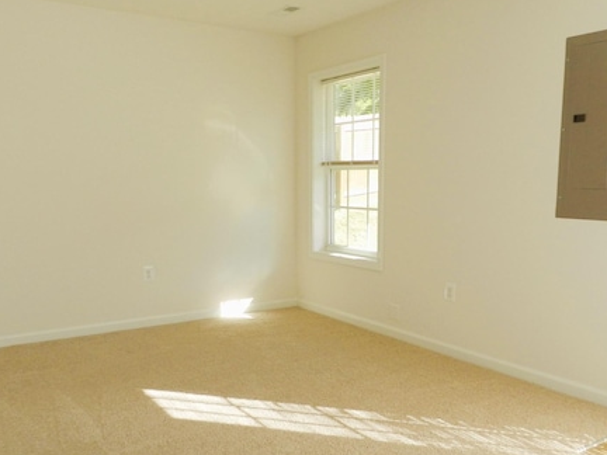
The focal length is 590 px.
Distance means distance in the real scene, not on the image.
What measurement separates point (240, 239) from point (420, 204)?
67.5 inches

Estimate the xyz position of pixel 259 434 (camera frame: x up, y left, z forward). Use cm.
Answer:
(-97, 21, 271)

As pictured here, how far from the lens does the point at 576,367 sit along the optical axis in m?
3.16

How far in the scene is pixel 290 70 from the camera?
530cm

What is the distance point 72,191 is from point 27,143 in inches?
17.2

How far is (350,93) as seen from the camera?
16.2ft

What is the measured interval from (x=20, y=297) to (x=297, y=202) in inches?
95.1

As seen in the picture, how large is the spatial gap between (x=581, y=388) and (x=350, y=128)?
2.72 metres

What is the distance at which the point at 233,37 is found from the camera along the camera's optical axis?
499 centimetres

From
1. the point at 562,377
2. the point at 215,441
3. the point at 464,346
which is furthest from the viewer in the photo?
the point at 464,346

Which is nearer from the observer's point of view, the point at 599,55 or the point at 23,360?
the point at 599,55

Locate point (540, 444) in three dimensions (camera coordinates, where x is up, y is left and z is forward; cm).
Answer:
(-98, -107, 260)

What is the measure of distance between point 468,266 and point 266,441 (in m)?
1.85

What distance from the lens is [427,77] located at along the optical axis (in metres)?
4.03

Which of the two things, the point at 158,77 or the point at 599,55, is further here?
the point at 158,77

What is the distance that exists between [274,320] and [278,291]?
0.52 m

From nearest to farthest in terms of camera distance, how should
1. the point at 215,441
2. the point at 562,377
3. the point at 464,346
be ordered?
the point at 215,441 → the point at 562,377 → the point at 464,346

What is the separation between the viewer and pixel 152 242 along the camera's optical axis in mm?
4723

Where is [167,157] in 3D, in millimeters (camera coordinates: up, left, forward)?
(546, 1075, 4737)

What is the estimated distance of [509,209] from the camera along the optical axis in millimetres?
3523

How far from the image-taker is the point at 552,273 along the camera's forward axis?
3.28 m

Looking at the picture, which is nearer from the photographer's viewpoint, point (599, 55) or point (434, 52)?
point (599, 55)

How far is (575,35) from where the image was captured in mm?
3137
